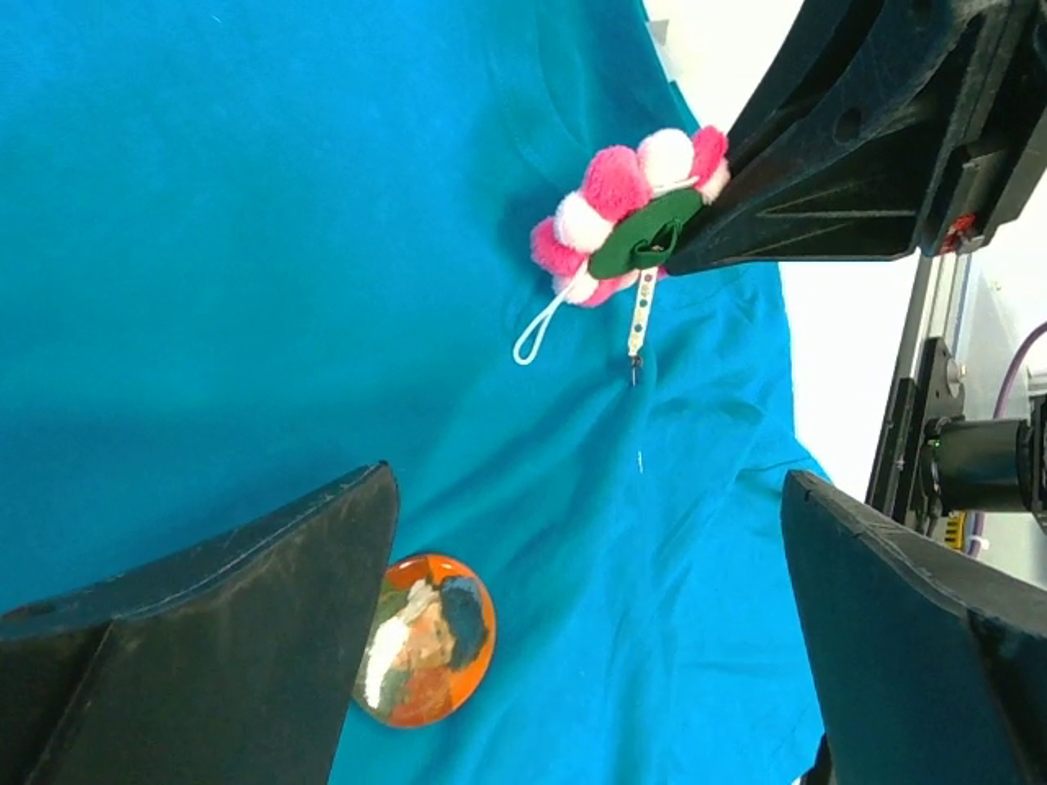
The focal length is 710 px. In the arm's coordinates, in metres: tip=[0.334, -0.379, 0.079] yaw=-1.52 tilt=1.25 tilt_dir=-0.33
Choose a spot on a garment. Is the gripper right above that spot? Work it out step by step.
Garment: pixel (241, 183)
Going straight down, the gripper lands at: (423, 492)
Offset right in the image ≈ -0.055 m
Offset up in the image ≈ 0.067 m
Image right, in the arm's axes = (cos(yaw), sin(yaw)) = (cos(-1.52), sin(-1.52)) = (0.051, -0.999)
Image up, in the arm's axes = (-sin(yaw), cos(yaw)) = (0.999, 0.051)
Move = offset right × image right + offset up × image up = -0.055 × (0.051, -0.999) + 0.067 × (0.999, 0.051) = (0.064, 0.058) m
Target = tip + move = (0.334, -0.379) + (0.064, 0.058) = (0.398, -0.321) m
Distance to move = √(0.064² + 0.058²) = 0.086 m
Lined up (within 0.02 m)? 0.086 ≥ 0.02, so no
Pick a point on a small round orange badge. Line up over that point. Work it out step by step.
Small round orange badge: pixel (429, 646)
Going straight down, the gripper lands at: (423, 492)
Offset right in the image ≈ 0.004 m
Offset up in the image ≈ -0.040 m
Image right, in the arm's axes = (cos(yaw), sin(yaw)) = (cos(-1.52), sin(-1.52)) = (0.051, -0.999)
Image up, in the arm's axes = (-sin(yaw), cos(yaw)) = (0.999, 0.051)
Move = offset right × image right + offset up × image up = 0.004 × (0.051, -0.999) + (-0.040) × (0.999, 0.051) = (-0.040, -0.006) m
Target = tip + move = (0.334, -0.379) + (-0.040, -0.006) = (0.294, -0.385) m
Distance to move = √((-0.040)² + (-0.006)²) = 0.040 m
Lined up before the move (within 0.02 m)? 0.040 ≥ 0.02, so no
